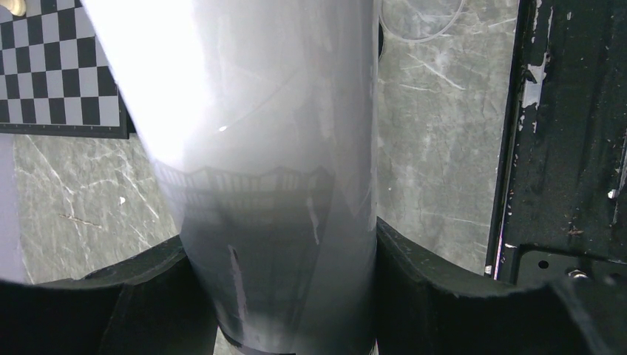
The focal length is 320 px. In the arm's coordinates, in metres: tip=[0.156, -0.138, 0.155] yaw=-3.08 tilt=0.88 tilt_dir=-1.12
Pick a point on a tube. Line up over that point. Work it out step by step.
Tube: pixel (245, 74)
Where the gripper would land: (376, 185)
Error right in the image: about 0.029 m, ignoring height (the point only appears left of the landing spot because of the viewpoint)
Error up in the image: about 0.045 m
Image right, in the arm's axes = (cos(yaw), sin(yaw)) = (cos(-3.08), sin(-3.08)) = (-0.998, -0.062)
Image up, in the arm's axes = (-sin(yaw), cos(yaw)) = (0.062, -0.998)
Move = error right * image right + error up * image up = 0.029 * (-0.998, -0.062) + 0.045 * (0.062, -0.998) = (-0.026, -0.047) m
Goal = tip + move = (0.156, -0.138) + (-0.026, -0.047) = (0.130, -0.185) m
Distance to move = sqrt((-0.026)^2 + (-0.047)^2) = 0.054 m
Lined up already (within 0.02 m)? 0.054 >= 0.02, so no
